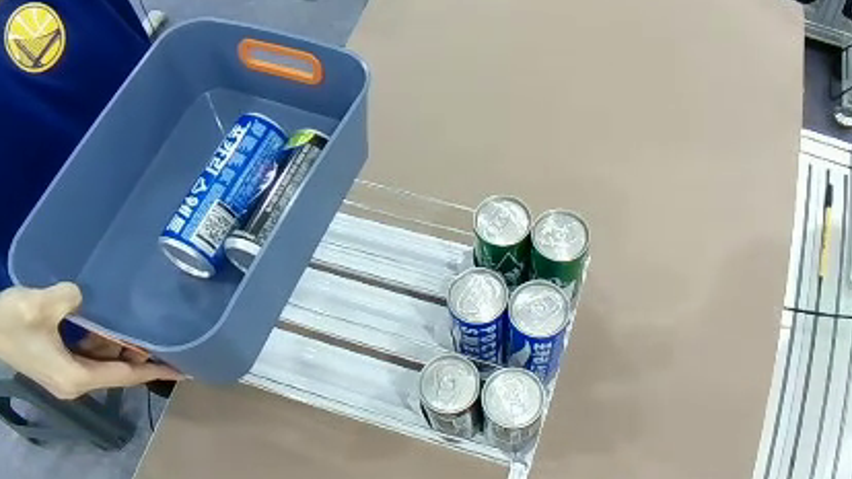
Which is the closer of the two, the blue can located at column 239, row 171 or the grey stool located at column 93, row 418?
Answer: In the depth comparison of the blue can located at column 239, row 171 and the grey stool located at column 93, row 418, the closer one is the blue can.
Does the blue can located at column 239, row 171 measure wider than 2 centimetres across? (yes/no)
Answer: yes
How far would I have to move to get from the dark can located at column 476, row 295 to the grey stool located at column 93, row 418 in a straight line? [cm]
Answer: The distance from the dark can located at column 476, row 295 to the grey stool located at column 93, row 418 is 122.8 centimetres.
What is the length of the blue can located at column 239, row 171 at its widest or tallest, whichever is longer? [cm]
Answer: Based on the photo, the length of the blue can located at column 239, row 171 is estimated at 13.7 centimetres.
What's the distance from my viewpoint to the dark can located at column 476, row 295? [cm]
Answer: The distance between the lens and the dark can located at column 476, row 295 is 61.7 centimetres.
